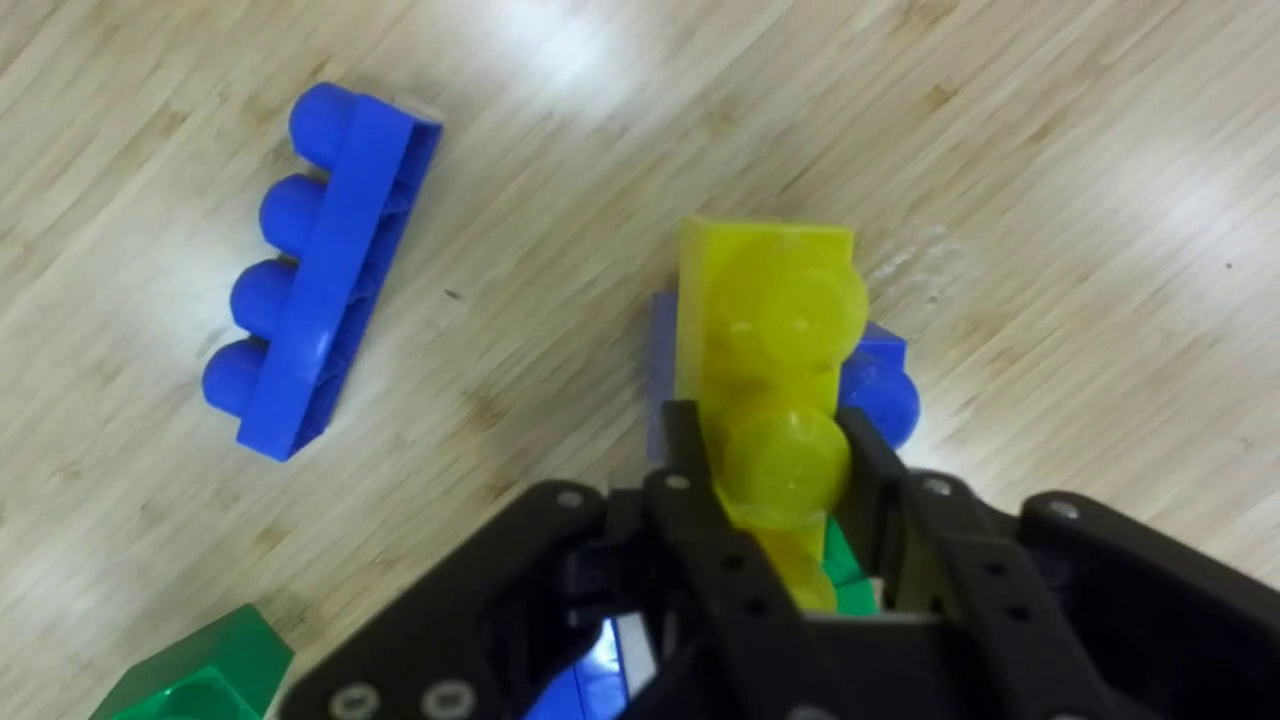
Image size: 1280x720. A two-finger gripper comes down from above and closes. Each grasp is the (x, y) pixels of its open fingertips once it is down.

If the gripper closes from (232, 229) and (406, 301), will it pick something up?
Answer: Yes

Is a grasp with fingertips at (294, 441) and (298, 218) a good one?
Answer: No

